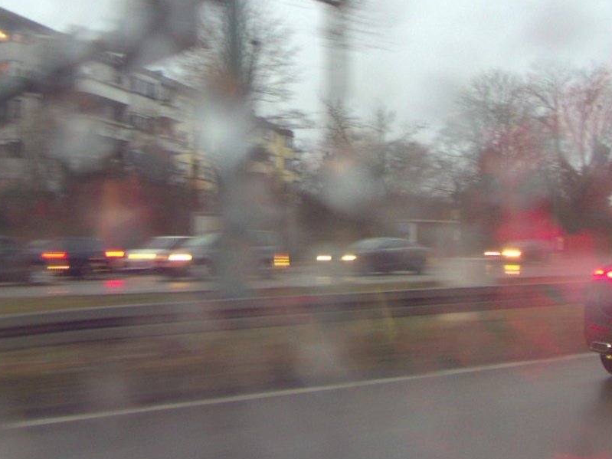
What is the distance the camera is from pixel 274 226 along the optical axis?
46206 mm

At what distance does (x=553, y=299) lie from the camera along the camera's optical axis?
7.10 m

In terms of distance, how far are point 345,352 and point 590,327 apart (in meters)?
2.39

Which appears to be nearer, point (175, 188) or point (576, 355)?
point (576, 355)

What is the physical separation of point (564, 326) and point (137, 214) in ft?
122

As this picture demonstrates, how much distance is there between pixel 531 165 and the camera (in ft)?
178

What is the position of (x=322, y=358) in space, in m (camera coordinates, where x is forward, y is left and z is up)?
(7.91, -0.15, -1.27)

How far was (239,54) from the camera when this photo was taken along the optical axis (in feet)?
45.9

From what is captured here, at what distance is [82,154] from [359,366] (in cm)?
3867

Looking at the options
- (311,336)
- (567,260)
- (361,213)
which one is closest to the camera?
(567,260)

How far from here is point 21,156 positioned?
52708mm

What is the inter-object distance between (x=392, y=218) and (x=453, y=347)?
41.1 m

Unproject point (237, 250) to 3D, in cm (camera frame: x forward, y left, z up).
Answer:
(1399, 128, -39)

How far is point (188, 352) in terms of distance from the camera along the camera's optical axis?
8306mm

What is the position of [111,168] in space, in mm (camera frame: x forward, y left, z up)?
(48491, 12829, 3908)

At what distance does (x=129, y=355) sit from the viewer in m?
8.22

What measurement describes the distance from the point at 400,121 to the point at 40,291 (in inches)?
1525

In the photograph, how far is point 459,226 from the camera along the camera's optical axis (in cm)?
5509

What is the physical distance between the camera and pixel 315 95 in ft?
43.2

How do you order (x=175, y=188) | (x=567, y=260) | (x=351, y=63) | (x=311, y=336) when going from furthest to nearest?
(x=175, y=188)
(x=351, y=63)
(x=311, y=336)
(x=567, y=260)

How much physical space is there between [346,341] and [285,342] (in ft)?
2.21

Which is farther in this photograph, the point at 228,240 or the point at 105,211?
the point at 105,211
